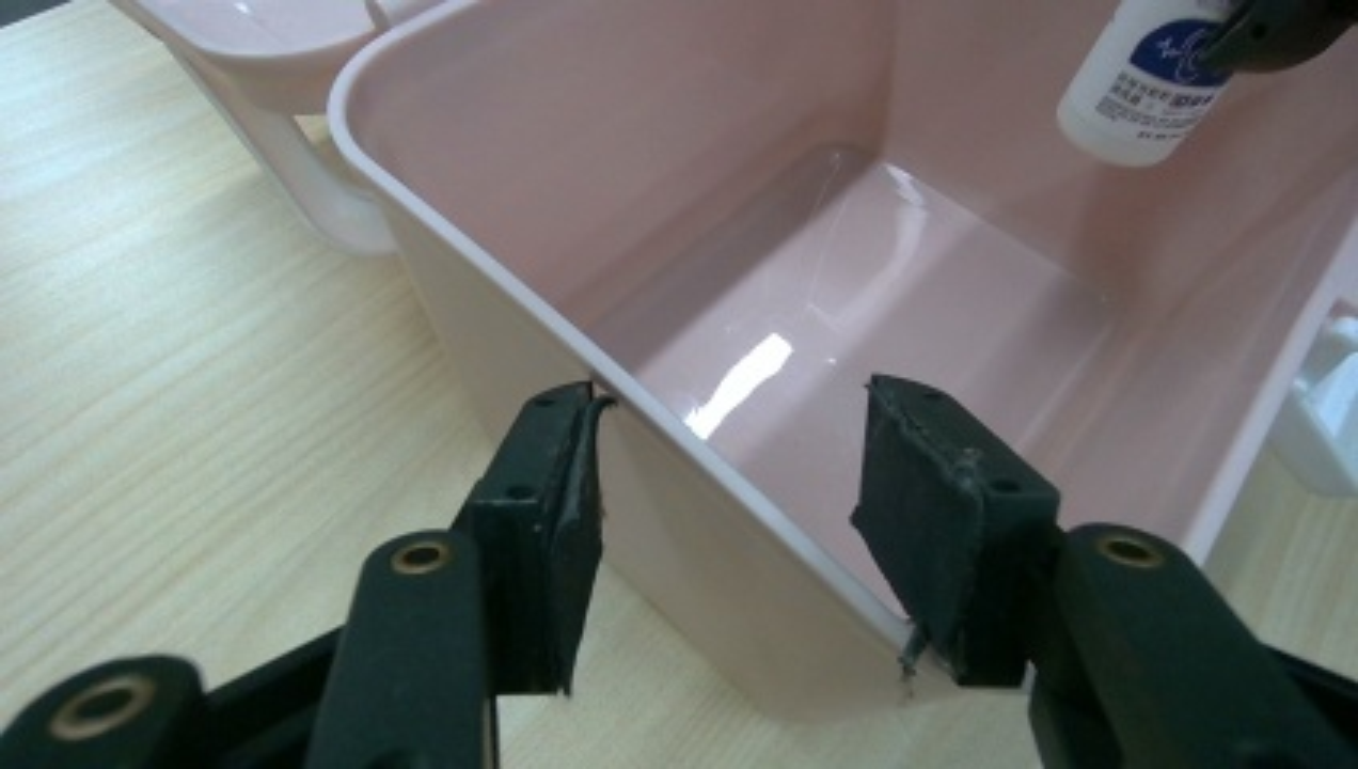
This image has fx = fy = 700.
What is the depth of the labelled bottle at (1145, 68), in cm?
16.6
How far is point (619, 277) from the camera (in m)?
0.253
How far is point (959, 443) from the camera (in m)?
0.080
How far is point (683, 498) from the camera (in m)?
0.102
